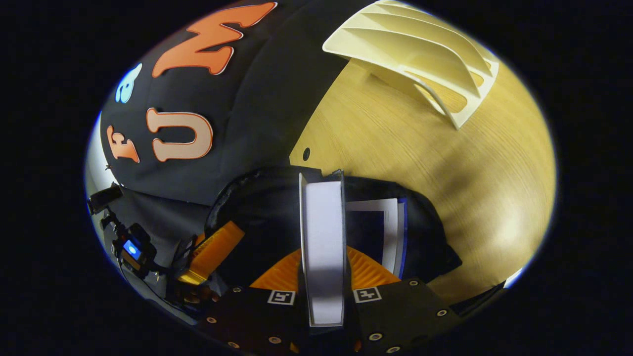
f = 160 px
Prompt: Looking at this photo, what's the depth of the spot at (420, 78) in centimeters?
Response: 19.5

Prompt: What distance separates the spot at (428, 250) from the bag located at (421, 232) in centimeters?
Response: 3.6

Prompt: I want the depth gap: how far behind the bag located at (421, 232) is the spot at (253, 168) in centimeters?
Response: 58.0

